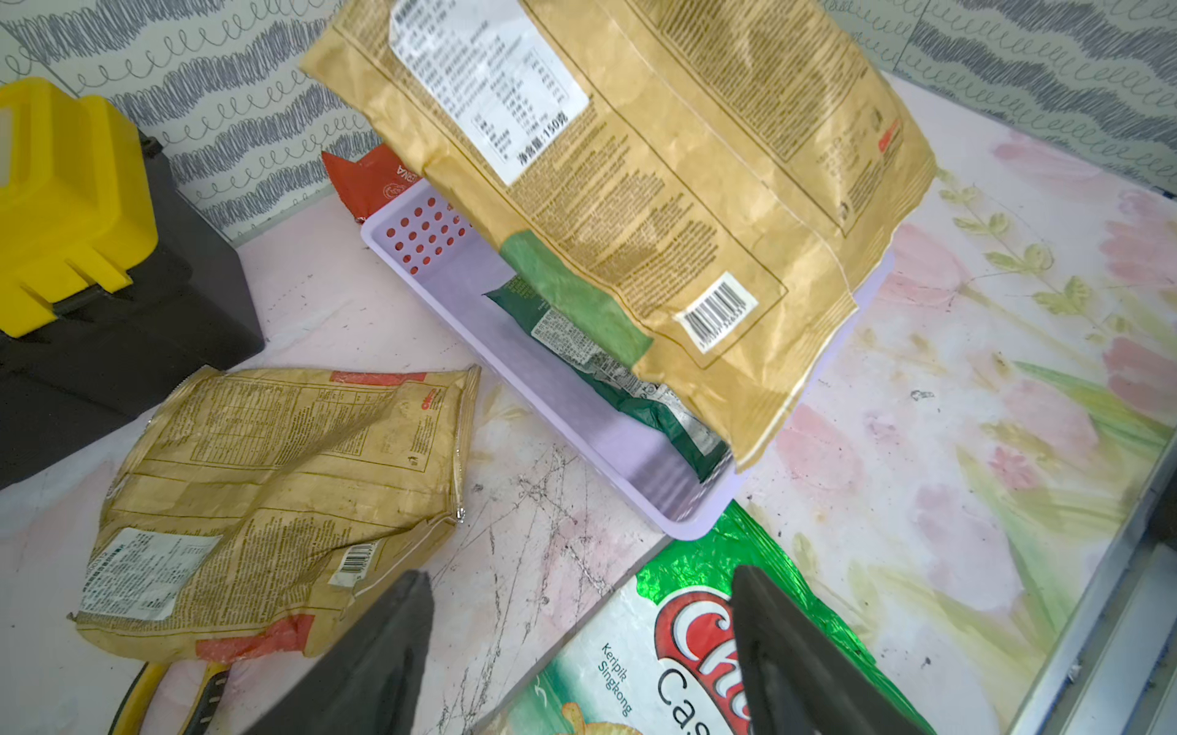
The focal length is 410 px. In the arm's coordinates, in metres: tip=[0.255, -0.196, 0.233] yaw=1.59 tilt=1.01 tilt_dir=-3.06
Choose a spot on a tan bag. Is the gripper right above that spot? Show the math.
Tan bag: at (288, 486)
Spot straight below the gripper: (614, 611)
Gap right in the picture ≈ -0.225 m
Gap up in the picture ≈ 0.072 m
Picture right, in the arm's axes = (cos(yaw), sin(yaw)) = (cos(1.59), sin(1.59)) = (-0.019, 1.000)
Picture up, in the arm's axes = (-sin(yaw), cos(yaw)) = (-1.000, -0.019)
Move = gap right × picture right + gap up × picture up = -0.225 × (-0.019, 1.000) + 0.072 × (-1.000, -0.019) = (-0.068, -0.226) m
New position = tip + move = (0.255, -0.196) + (-0.068, -0.226) = (0.187, -0.422) m
Distance to move = √((-0.068)² + (-0.226)²) = 0.236 m
Lined up (within 0.02 m)? 0.236 ≥ 0.02, so no
